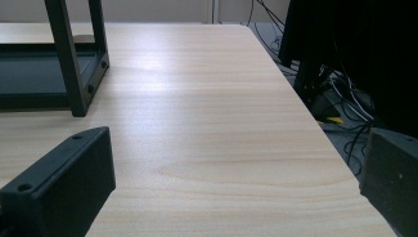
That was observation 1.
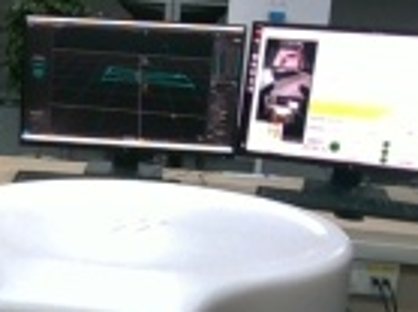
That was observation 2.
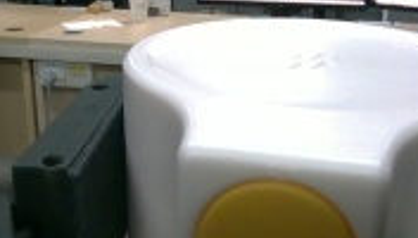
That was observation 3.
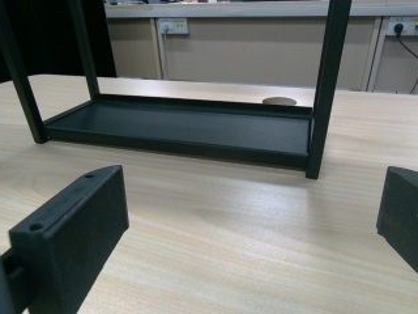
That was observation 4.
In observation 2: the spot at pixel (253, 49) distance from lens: 1.835 m
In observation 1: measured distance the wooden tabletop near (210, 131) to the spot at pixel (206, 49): 0.120 m
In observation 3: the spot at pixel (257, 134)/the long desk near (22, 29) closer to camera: the spot at pixel (257, 134)
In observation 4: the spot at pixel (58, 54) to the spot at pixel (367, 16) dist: 1.451 m
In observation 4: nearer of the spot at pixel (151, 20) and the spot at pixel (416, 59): the spot at pixel (416, 59)
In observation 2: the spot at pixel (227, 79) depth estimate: 1.840 m
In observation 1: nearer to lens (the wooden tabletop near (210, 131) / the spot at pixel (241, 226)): the spot at pixel (241, 226)
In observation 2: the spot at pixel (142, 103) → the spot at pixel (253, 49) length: 0.325 m
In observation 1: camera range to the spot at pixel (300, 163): 0.124 m
